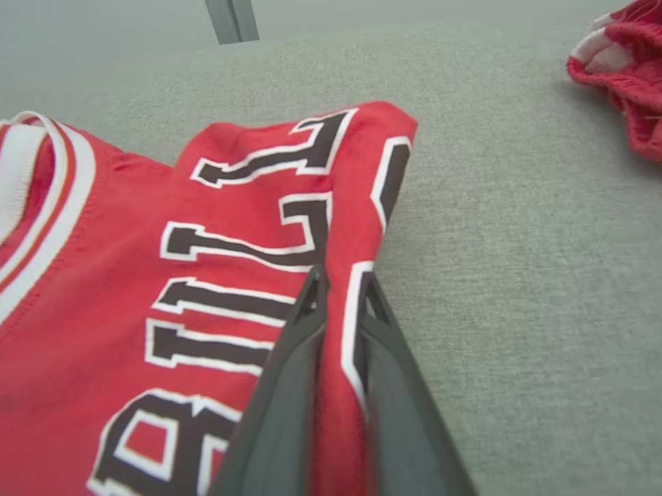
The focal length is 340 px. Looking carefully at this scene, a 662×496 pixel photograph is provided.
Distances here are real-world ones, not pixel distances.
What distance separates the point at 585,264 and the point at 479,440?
0.084 metres

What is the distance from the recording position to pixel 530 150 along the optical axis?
0.178 metres

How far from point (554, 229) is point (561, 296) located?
0.033 m

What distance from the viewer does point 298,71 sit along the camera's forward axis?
0.256m

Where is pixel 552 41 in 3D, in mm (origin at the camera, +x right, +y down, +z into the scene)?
(174, -162, 260)

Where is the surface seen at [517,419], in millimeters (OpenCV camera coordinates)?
(60, 55, 108)

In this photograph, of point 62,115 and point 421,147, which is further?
point 62,115

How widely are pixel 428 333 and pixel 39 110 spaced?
34.3cm

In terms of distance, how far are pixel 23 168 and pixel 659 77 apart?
315mm

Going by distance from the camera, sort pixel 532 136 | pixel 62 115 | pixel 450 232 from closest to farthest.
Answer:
pixel 450 232, pixel 532 136, pixel 62 115

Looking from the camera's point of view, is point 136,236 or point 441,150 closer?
point 136,236

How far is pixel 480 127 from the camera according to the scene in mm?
193

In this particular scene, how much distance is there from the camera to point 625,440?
0.101 meters

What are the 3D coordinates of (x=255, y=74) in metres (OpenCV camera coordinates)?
(-0.058, -0.135, 0.260)

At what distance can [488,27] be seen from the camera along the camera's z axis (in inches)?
11.39

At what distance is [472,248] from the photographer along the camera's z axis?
5.71 inches

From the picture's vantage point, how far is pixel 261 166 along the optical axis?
113 mm

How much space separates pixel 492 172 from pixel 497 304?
0.242 feet

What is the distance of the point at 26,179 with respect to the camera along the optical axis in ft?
0.493

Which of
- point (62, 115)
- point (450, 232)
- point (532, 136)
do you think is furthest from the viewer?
point (62, 115)

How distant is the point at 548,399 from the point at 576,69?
19.3 centimetres

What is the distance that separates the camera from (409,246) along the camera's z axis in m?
0.148

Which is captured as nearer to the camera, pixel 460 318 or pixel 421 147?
pixel 460 318
